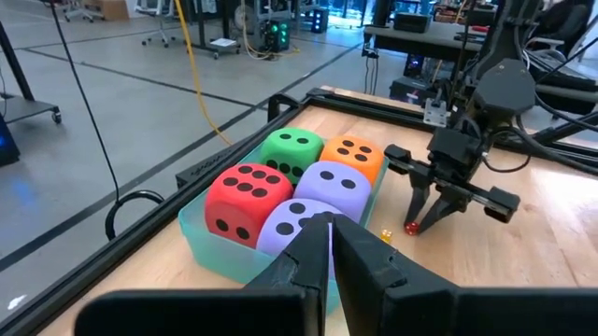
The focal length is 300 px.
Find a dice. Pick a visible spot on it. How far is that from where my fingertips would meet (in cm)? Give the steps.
Where the fingertips would meet: at (329, 223), depth ≈ 11.0 cm
Dice: at (351, 150), depth ≈ 41.9 cm
Forward = object depth − fingertip depth = 41.9 − 11.0 = 30.9 cm
Right of the fingertips ≈ 5.9 cm
Down from the fingertips ≈ -4.7 cm
Total distance = √(forward² + right² + down²) = √(30.9² + 5.9² + (-4.7)²) = 31.8 cm
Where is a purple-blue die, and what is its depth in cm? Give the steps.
Position in the image: (290, 217)
Edge pixels: (257, 243), (320, 202)
Apparent size = √((320 − 257)² + (243 − 202)²) = 75 px
True size ≈ 7.8 cm
Depth = focal length × true size ÷ apparent size = 300 × 7.8 ÷ 75 = 31.2 cm
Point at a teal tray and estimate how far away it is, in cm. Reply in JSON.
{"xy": [237, 261], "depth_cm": 29.6}
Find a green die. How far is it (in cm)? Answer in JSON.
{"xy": [291, 147], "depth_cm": 43.4}
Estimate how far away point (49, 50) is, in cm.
376.5
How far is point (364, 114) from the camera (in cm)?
73.2
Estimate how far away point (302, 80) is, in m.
3.588
